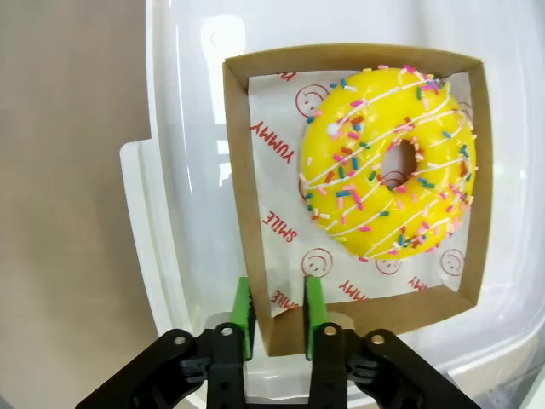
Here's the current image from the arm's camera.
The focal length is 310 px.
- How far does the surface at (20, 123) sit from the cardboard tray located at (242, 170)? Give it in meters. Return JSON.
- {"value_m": 0.152}
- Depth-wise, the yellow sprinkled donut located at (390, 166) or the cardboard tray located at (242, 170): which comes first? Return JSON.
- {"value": "cardboard tray"}
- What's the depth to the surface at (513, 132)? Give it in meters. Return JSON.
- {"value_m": 0.162}
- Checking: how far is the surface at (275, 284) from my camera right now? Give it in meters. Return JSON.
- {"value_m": 0.169}
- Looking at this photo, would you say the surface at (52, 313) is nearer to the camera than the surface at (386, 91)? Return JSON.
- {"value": false}
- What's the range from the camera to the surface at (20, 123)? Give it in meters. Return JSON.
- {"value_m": 0.142}
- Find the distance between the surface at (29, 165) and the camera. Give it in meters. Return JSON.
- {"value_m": 0.149}
